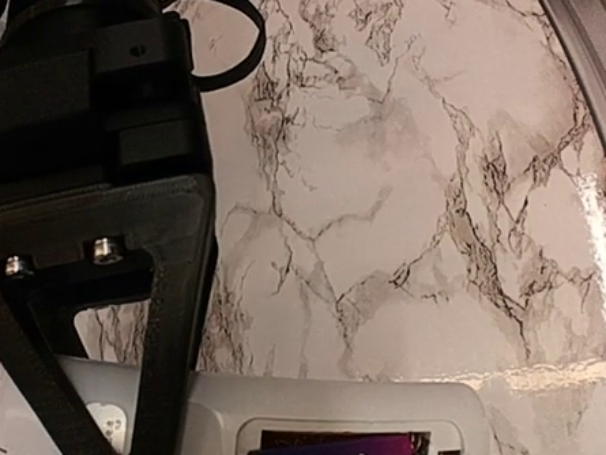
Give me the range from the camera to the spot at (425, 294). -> 23.5 cm
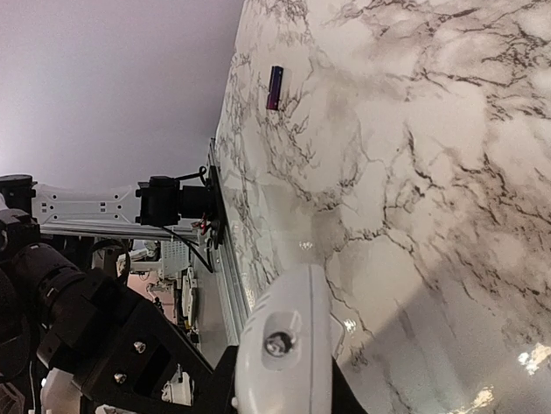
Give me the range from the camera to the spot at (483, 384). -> 7.2 cm
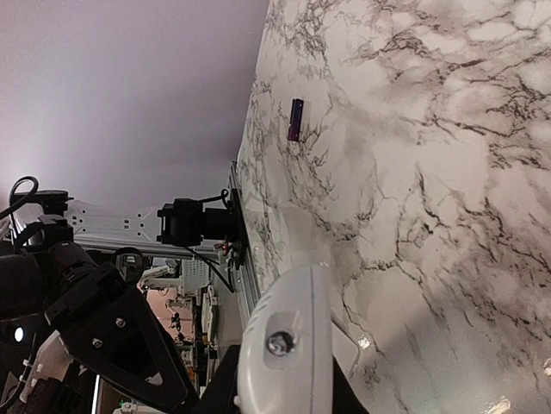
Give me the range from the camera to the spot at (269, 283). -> 34.9 cm
